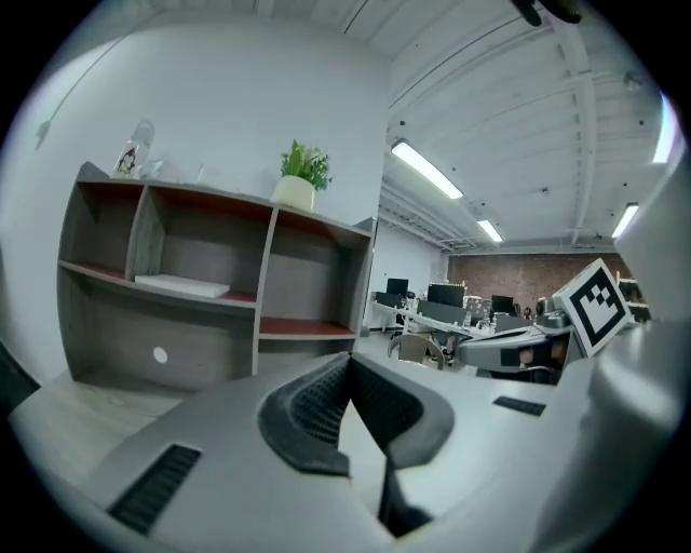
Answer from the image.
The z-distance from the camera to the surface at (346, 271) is 1.6 ft.
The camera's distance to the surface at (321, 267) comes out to 1.6 ft.
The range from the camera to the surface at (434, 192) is 8.0 ft.
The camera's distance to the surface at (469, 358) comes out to 0.5 ft.
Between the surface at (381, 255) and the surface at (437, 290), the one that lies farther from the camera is the surface at (381, 255).
